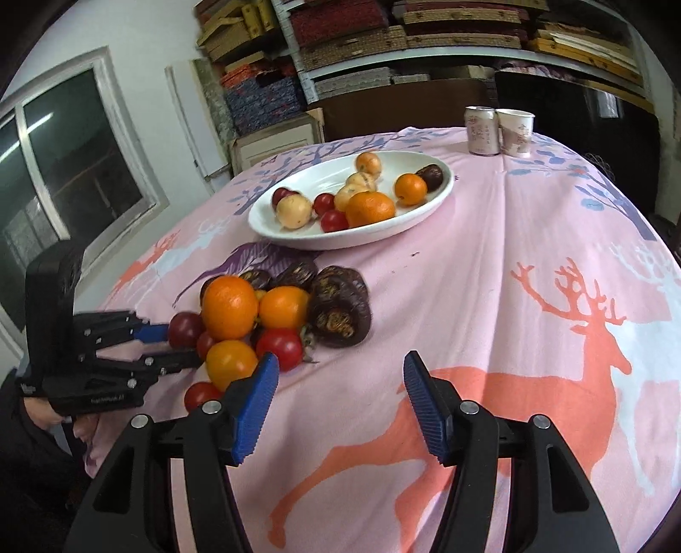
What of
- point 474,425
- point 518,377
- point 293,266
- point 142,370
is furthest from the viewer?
point 293,266

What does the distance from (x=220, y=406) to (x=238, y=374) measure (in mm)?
78

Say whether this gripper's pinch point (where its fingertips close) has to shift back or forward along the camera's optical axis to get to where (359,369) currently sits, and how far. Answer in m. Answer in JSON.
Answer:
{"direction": "forward", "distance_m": 0.023}

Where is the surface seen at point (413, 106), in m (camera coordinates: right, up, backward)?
(0.330, 0.849, -0.961)

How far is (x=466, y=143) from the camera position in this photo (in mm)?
434

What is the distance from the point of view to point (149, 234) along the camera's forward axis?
3.554ft

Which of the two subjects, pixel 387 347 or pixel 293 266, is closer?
pixel 387 347

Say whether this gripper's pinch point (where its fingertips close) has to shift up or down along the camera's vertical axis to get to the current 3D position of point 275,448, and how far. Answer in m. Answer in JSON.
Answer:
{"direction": "down", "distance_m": 0.052}

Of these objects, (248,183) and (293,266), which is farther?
(248,183)

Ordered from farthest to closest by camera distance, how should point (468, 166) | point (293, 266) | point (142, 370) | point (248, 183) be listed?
point (248, 183) → point (468, 166) → point (293, 266) → point (142, 370)

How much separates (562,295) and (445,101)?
1174 mm

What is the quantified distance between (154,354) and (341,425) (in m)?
0.148

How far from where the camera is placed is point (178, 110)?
102.8 centimetres

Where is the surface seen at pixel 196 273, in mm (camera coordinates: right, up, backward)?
(-197, 22, -314)

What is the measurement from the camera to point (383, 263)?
22.7 centimetres

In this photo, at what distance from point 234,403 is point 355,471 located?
0.233 feet

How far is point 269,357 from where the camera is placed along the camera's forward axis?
113 mm

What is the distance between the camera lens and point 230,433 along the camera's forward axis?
0.217 feet

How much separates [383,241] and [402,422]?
0.173 meters

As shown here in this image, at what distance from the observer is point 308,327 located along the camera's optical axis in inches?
6.70

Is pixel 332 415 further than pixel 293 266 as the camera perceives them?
No

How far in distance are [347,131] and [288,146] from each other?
0.335 m

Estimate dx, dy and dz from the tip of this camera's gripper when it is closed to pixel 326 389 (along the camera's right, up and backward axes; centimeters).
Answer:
(-1.1, -2.2, -1.8)

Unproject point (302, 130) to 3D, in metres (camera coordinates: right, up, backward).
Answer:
(-0.209, 0.834, -1.178)

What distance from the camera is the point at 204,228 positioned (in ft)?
1.380

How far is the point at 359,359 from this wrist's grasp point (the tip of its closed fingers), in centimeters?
3.1

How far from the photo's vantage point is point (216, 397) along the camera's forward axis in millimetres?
146
